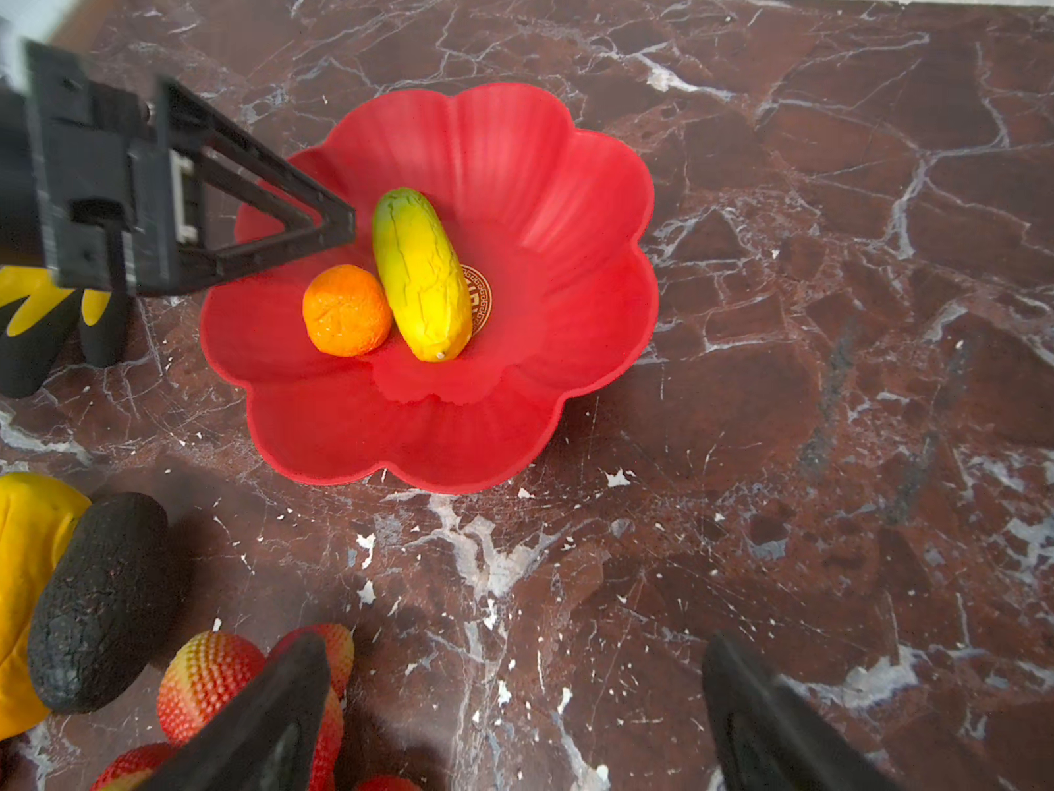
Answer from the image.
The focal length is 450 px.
Q: What camera-frame translation would place the fruit bowl at pixel (511, 173) exactly where the yellow-and-black glove at pixel (10, 327) is (left/right, up/down, forward/back)?
A: 311 millimetres to the left, then 99 millimetres down, then 20 millimetres back
Q: What vertical direction in the picture is the fruit bowl at pixel (511, 173) from the orange ball, up or down?
A: up
Q: To get the fruit bowl at pixel (511, 173) over to the orange ball, would it have to go right or left in the image?
A: left
Q: Is the fruit bowl at pixel (511, 173) narrow enough for the fingers, given they open to 300 millimetres?
A: yes
